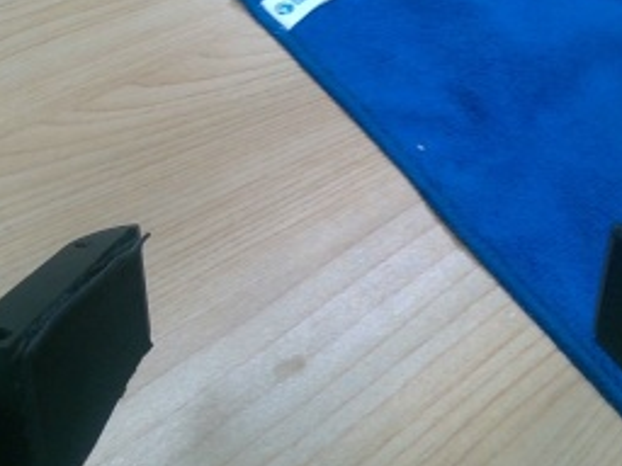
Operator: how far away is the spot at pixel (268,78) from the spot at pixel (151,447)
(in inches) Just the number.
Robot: 5.5
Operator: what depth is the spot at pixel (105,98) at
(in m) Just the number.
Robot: 0.198
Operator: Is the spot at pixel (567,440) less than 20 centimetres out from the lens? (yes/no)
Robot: yes
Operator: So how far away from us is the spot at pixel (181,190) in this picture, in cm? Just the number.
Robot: 18.2
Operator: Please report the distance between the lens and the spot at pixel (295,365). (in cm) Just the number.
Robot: 15.8
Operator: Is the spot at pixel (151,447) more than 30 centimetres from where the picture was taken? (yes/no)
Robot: no
